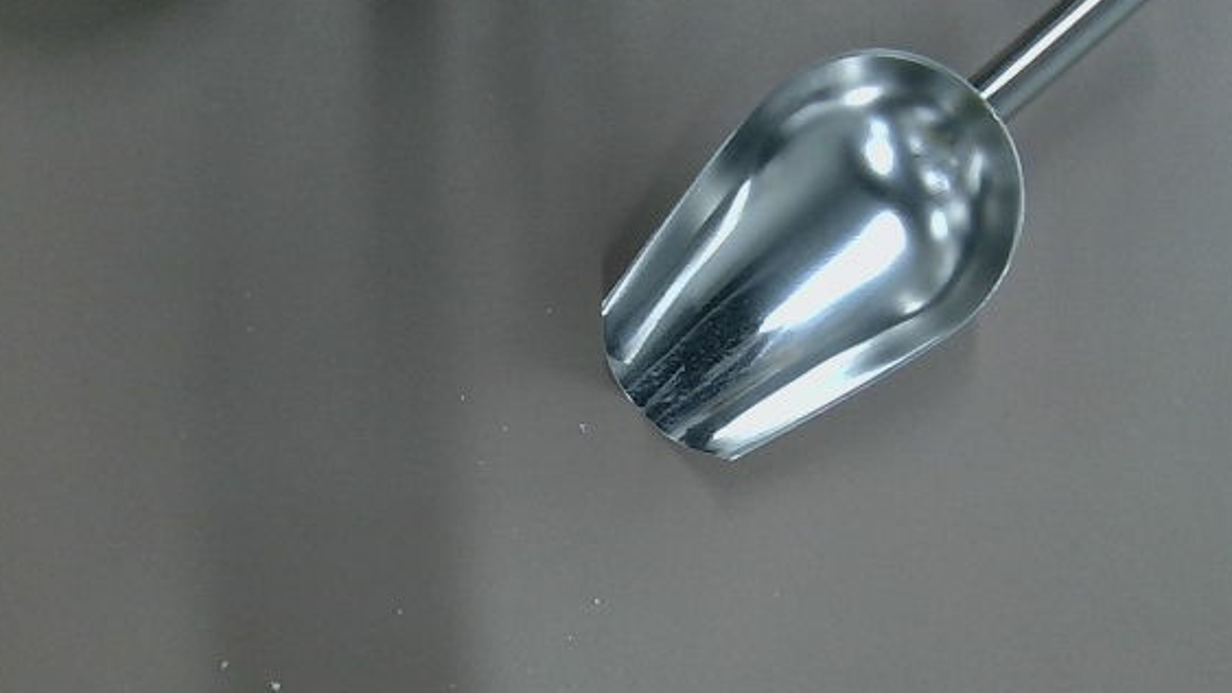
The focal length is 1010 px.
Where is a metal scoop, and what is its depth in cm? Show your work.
Pixel: (847, 232)
Edges: (823, 64), (1012, 252)
Size in pixels = sqrt((1012 - 823)^2 + (252 - 64)^2) = 267 px
Actual size: about 8.6 cm
Depth = focal length * actual size / size in pixels = 1010 * 8.6 / 267 = 32.5 cm
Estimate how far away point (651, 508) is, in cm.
36.5
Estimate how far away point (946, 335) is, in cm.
33.4
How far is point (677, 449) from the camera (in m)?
0.364
